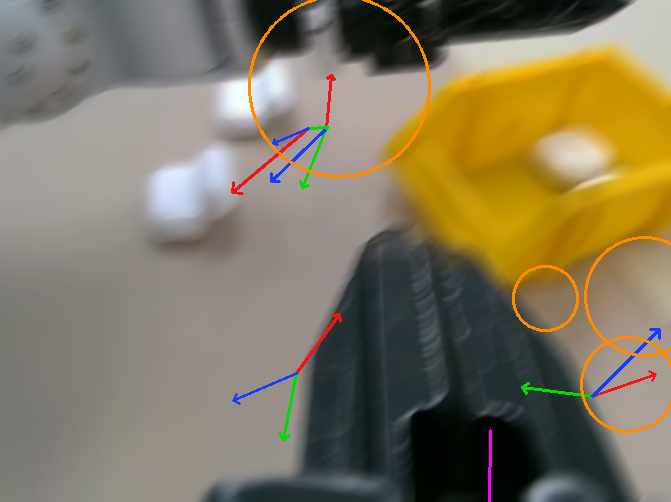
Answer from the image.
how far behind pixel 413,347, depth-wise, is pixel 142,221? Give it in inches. It's 10.9 inches farther away.
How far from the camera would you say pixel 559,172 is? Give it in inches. About 14.8 inches.
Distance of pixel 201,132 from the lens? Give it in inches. I'd say 15.5 inches.
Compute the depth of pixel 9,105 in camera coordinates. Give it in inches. 8.0 inches from the camera.
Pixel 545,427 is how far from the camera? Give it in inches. Depth: 2.3 inches.
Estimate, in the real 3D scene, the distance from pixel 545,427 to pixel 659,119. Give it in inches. Somewhere around 13.9 inches.
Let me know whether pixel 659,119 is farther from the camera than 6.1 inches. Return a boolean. true
